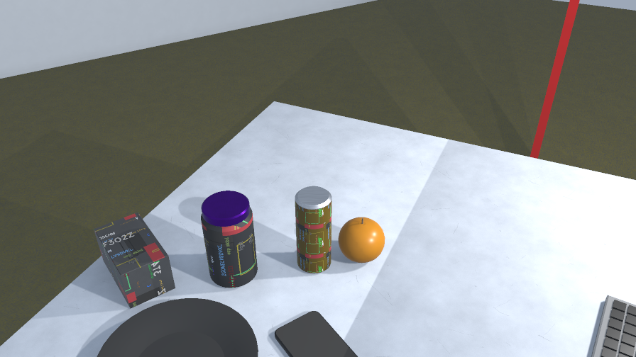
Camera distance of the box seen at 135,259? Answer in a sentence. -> Relative to the camera, the box seen at 135,259 sits at a depth of 31.4 in.
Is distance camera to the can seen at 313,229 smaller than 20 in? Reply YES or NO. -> NO.
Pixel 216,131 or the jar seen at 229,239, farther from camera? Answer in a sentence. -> From the camera's viewpoint, the farther of pixel 216,131 and the jar seen at 229,239 is pixel 216,131.
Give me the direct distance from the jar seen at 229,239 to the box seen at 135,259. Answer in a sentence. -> The Euclidean distance from the jar seen at 229,239 to the box seen at 135,259 measures 5.5 in.
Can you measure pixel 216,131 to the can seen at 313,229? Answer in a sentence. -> Measured in 3D, the distance from pixel 216,131 to the can seen at 313,229 is 86.2 in.
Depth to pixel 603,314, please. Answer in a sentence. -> From the look of it, pixel 603,314 is 30.8 in from the camera.
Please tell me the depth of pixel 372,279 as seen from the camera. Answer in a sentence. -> Relative to the camera, pixel 372,279 sits at a depth of 33.7 in.
